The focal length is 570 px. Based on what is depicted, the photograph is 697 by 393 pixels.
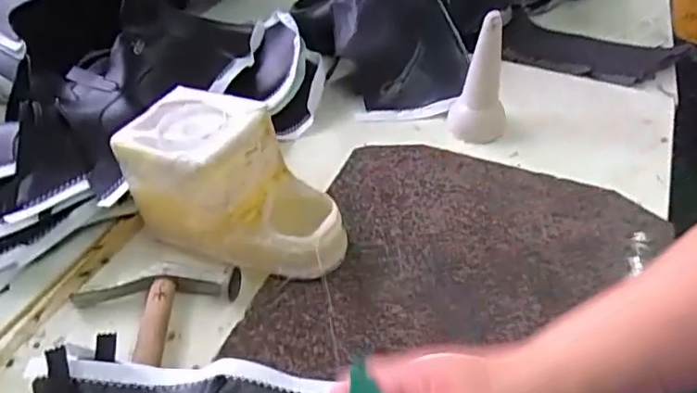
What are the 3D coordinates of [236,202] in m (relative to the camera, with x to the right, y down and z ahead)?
(-0.101, 0.005, 0.517)

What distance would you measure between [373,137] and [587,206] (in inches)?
10.35

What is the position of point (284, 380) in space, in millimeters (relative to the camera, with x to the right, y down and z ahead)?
(-49, 139, 433)

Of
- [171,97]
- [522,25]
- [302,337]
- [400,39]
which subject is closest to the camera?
[302,337]

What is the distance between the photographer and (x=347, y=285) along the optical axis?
526mm

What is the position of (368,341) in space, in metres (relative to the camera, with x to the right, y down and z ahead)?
(0.017, 0.122, 0.484)

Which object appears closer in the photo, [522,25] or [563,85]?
[563,85]

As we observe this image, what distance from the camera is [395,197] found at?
61.1cm

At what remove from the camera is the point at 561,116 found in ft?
2.468

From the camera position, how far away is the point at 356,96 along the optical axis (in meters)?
0.796

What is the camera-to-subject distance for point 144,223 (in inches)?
23.20

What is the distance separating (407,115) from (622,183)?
26.8 cm

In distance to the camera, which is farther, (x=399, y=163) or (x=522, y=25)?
(x=522, y=25)

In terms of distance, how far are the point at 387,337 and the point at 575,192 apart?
0.278 meters

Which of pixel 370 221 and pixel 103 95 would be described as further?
pixel 103 95

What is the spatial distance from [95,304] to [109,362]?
0.353 ft

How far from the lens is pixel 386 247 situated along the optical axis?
0.559m

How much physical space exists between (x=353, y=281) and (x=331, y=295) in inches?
1.04

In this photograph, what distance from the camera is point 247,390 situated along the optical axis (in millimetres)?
415

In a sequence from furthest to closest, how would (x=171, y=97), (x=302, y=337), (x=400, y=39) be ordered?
(x=400, y=39)
(x=171, y=97)
(x=302, y=337)

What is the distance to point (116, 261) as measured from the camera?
22.82 inches

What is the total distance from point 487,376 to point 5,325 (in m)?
0.434

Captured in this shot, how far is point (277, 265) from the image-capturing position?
0.524m
